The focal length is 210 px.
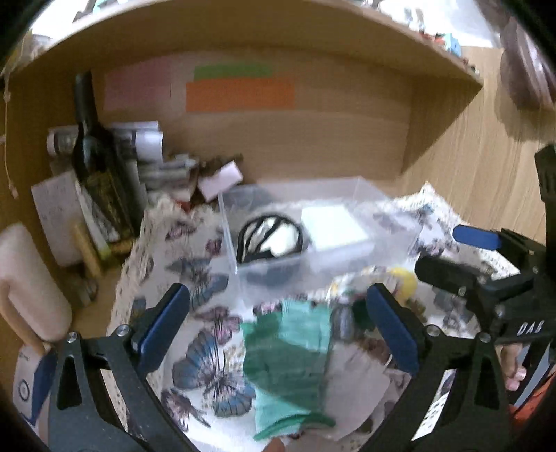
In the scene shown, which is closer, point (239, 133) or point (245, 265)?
point (245, 265)

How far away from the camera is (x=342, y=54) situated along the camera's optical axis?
0.311 meters

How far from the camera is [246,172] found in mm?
421

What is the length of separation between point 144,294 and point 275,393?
0.190 metres

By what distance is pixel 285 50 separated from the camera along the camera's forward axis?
0.304 meters

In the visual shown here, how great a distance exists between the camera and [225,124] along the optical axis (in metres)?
0.361

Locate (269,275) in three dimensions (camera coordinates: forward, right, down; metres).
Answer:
(0.204, -0.008, 0.049)

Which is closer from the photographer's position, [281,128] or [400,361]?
[400,361]

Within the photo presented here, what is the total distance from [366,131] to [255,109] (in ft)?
0.842

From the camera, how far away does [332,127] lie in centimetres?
41.3

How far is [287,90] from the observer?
0.353m

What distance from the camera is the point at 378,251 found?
0.246m

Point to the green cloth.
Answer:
(288, 361)

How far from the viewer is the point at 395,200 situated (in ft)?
1.428

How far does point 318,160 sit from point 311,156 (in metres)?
0.021

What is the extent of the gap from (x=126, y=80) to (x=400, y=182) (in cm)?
69.3

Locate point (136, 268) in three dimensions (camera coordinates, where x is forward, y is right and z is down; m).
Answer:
(0.238, -0.192, 0.059)

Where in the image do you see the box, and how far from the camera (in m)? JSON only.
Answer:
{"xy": [313, 236], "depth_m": 0.310}

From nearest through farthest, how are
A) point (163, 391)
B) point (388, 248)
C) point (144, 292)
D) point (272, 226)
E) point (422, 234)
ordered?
1. point (163, 391)
2. point (144, 292)
3. point (388, 248)
4. point (272, 226)
5. point (422, 234)
